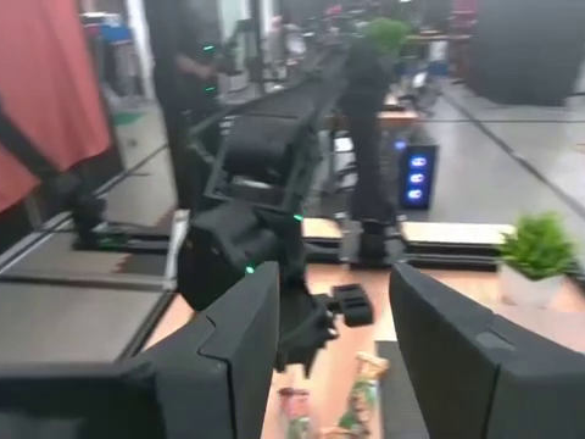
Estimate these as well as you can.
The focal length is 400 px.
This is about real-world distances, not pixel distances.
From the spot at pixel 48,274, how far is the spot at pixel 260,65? roughly 1.70 m
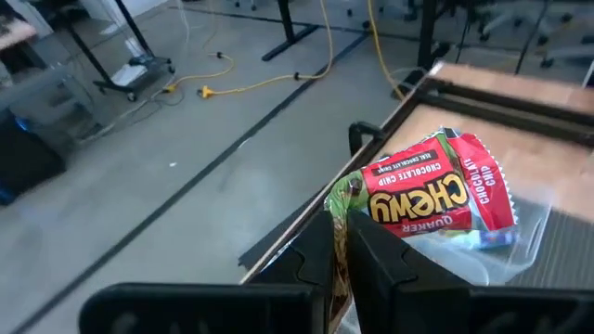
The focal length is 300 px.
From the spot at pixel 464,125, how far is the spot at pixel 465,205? roughly 0.57 m
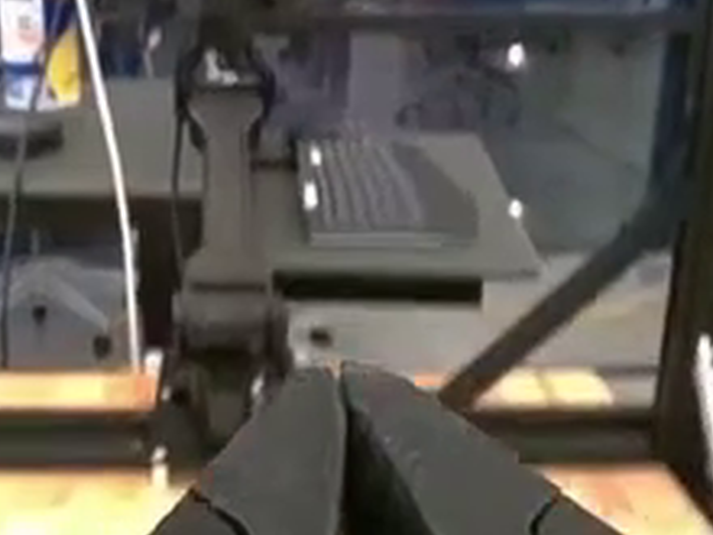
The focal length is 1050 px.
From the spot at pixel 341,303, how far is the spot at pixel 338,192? roughly 0.23 m
